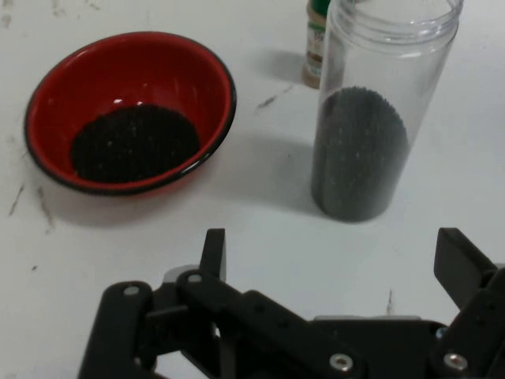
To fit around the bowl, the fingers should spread 0.154 m.
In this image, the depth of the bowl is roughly 0.411 m.
